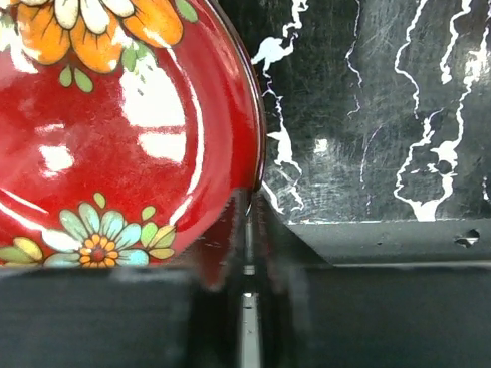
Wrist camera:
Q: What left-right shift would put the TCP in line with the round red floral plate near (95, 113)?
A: Should be 6.1 centimeters to the left.
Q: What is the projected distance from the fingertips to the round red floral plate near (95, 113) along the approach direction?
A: 2.9 centimeters from the fingertips.
